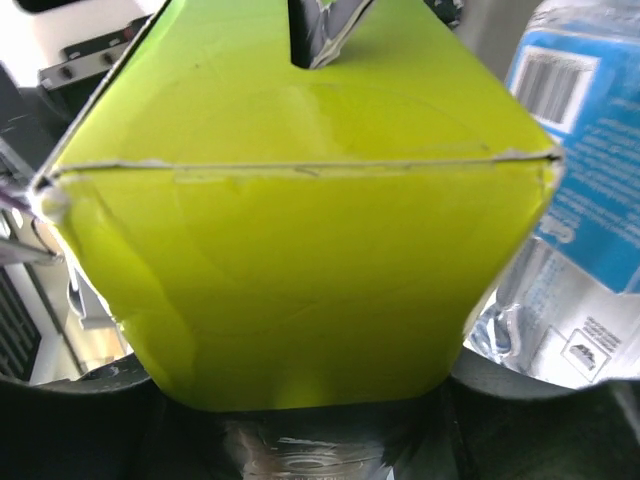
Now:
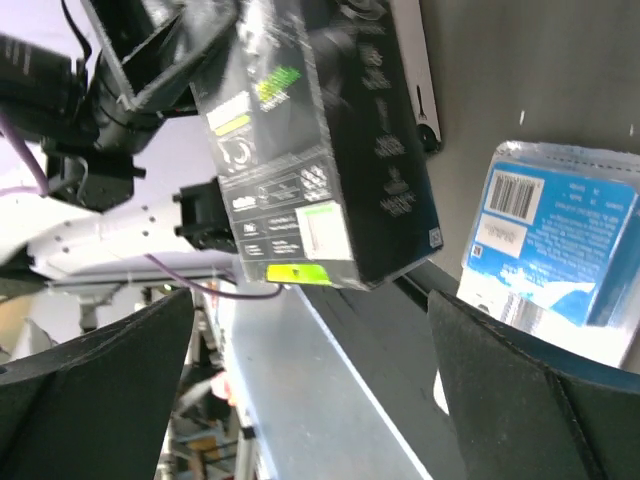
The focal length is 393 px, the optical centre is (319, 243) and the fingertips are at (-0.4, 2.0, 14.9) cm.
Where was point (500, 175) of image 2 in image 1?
[533, 54]
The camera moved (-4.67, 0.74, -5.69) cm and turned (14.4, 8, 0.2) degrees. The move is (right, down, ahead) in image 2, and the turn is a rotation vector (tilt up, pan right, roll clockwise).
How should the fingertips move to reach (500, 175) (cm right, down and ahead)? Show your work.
Same point in image 1: (533, 54)
Lens distortion: small
Corrected for the turn = (533, 54) rotated by (-14.4, -8, -0.2) degrees = (453, 171)
Shift in x = 453 − 500 = -47 px
Pixels from centre = 453 − 319 = 134 px
Depth = (focal length × move right − pixels from centre × move ahead) ÷ shift = (393 × (-4.67) − 134 × (-5.69)) ÷ (-47) = (-1835.31 − (-762.46)) ÷ (-47) = -1072.85 ÷ (-47) = 22.8 cm
Right of the camera = (x − centre x) × depth ÷ focal length = (500 − 319) × 22.8 ÷ 393 = 10.5 cm
Down from the camera = (y − centre y) × depth ÷ focal length = (175 − 243) × 22.8 ÷ 393 = -3.9 cm
Offset = (right, down, depth) − fingertips = (10.5, -3.9, 22.8) − (-0.4, 2.0, 14.9) = (10.9, -5.9, 7.9) cm
Between the fingers? no
